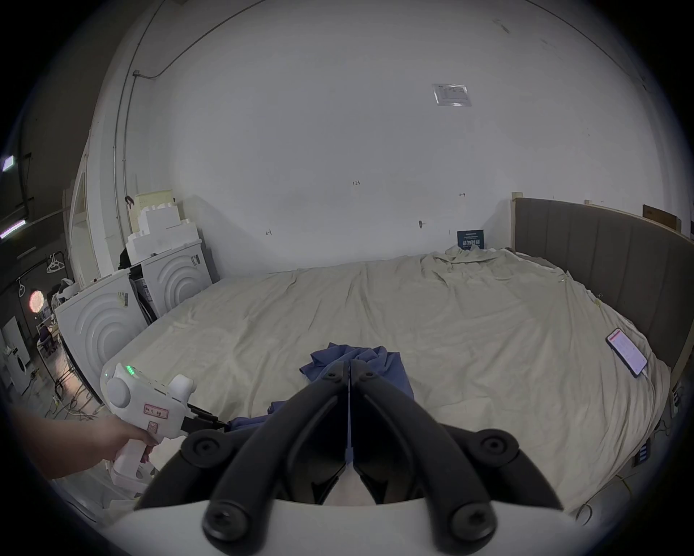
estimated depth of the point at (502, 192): 36.7 inches.
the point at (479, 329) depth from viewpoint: 17.2 inches.
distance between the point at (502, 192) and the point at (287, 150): 53.1 inches.
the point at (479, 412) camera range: 9.9 inches.
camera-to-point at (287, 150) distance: 43.1 inches.
